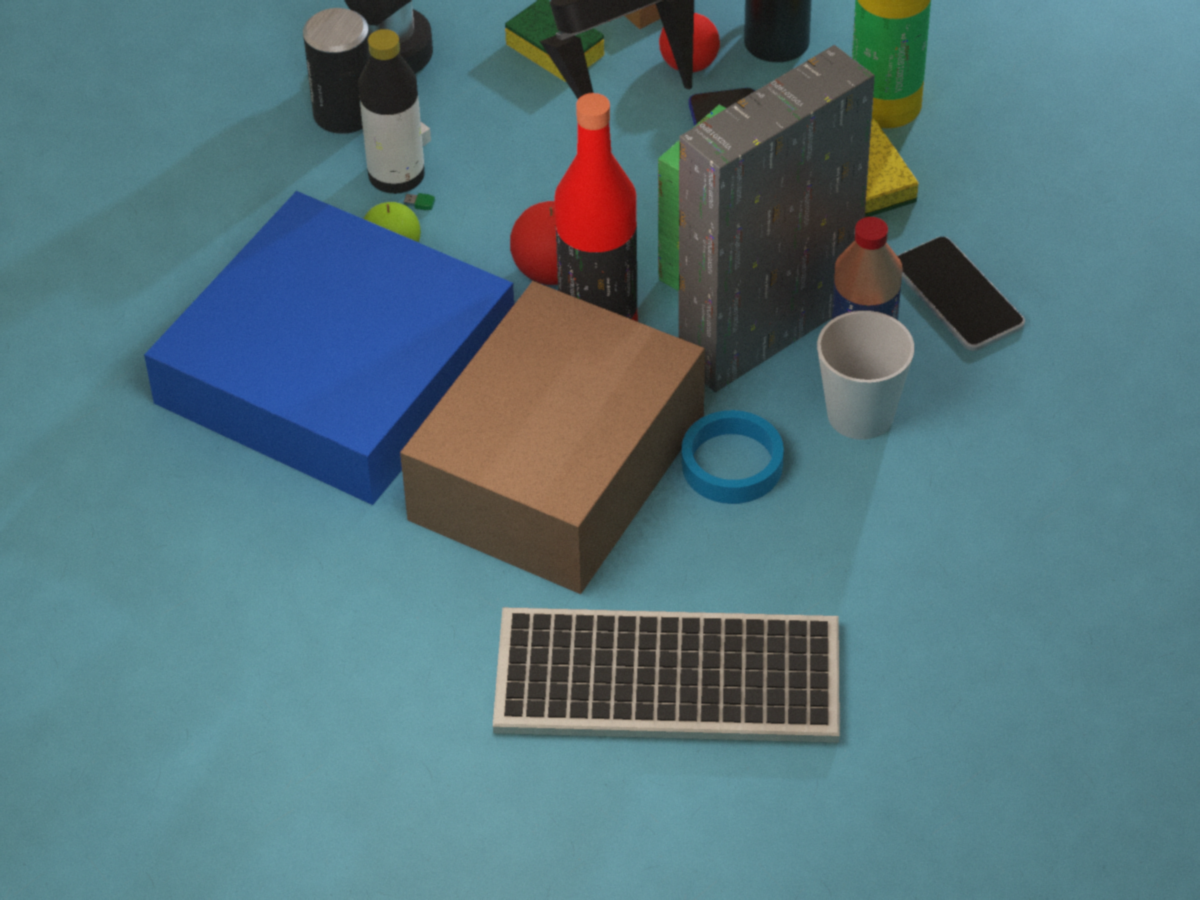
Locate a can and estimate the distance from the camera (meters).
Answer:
(336, 67), 3.029 meters

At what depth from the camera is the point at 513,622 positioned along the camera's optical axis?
8.761ft

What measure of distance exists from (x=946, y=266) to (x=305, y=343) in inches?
25.19

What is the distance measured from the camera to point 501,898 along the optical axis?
250.5 cm

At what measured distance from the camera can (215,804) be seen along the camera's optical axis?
257.1 centimetres

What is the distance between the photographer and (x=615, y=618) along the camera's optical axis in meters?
2.67

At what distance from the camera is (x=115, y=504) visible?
9.150 feet

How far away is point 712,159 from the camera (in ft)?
8.68

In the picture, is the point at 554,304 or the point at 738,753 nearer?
the point at 738,753

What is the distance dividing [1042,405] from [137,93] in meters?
1.01

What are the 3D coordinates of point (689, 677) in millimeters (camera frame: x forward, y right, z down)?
(2628, 79, 200)

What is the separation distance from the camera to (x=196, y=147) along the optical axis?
3097 mm

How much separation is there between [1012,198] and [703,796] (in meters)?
0.79

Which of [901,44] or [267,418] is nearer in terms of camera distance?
[267,418]

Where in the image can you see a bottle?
(391, 117)

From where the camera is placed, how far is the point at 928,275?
2.95 metres

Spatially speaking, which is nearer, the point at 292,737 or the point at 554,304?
the point at 292,737

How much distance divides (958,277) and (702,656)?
53.4cm

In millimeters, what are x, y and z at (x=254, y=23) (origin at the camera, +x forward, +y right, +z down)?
(3220, -372, -459)
